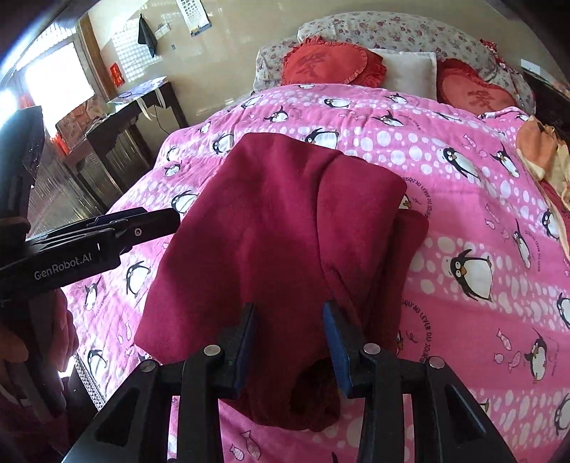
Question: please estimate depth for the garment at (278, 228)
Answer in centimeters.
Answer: 16.2 cm.

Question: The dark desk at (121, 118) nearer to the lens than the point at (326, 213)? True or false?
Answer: False.

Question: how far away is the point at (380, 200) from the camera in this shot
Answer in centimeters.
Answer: 14.2 cm.

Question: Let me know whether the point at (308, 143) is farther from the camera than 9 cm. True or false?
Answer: True.

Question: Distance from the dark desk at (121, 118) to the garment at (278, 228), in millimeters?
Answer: 1642 mm.

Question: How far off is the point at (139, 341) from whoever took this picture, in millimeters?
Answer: 145 mm.

